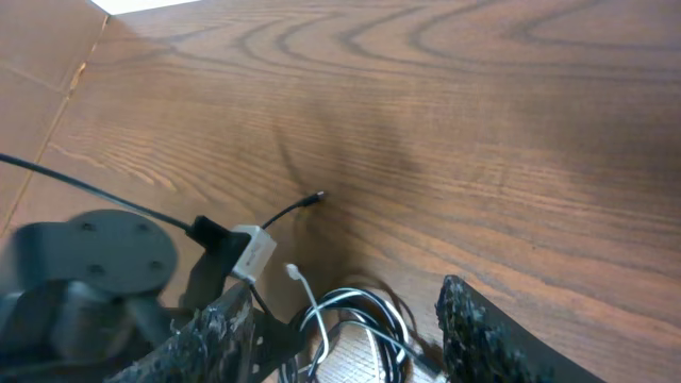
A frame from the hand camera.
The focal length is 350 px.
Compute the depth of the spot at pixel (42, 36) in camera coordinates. ~73.1 cm.
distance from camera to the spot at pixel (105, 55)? ~76.4 cm.
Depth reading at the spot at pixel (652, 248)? ~23.8 cm.
